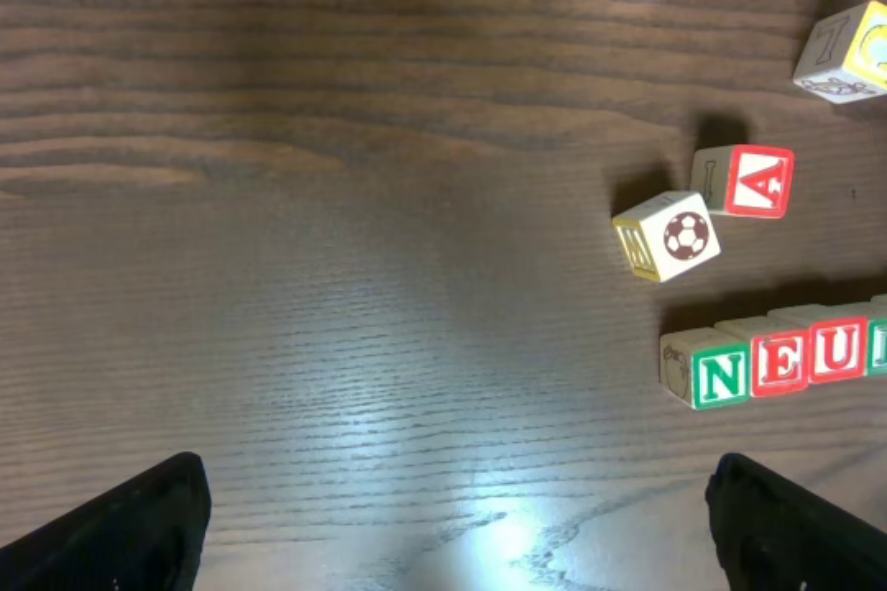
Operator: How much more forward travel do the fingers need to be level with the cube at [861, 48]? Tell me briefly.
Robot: 181 millimeters from the fingertips.
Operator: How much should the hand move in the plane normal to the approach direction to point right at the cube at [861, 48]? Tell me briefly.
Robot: Move 176 millimeters right and 68 millimeters up.
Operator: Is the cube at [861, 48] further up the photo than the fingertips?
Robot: Yes.
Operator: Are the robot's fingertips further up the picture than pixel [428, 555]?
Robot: Yes.
